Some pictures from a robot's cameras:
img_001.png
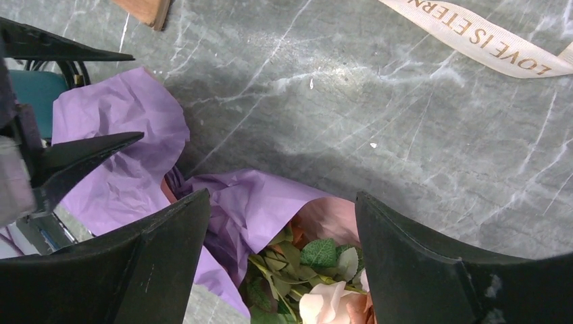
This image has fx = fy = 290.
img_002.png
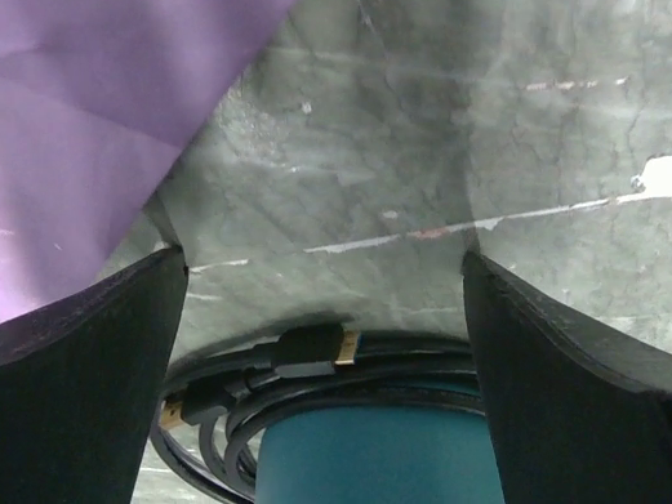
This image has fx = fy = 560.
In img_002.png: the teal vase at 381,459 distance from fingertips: 6.2 centimetres.
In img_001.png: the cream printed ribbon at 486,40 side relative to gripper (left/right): Right.
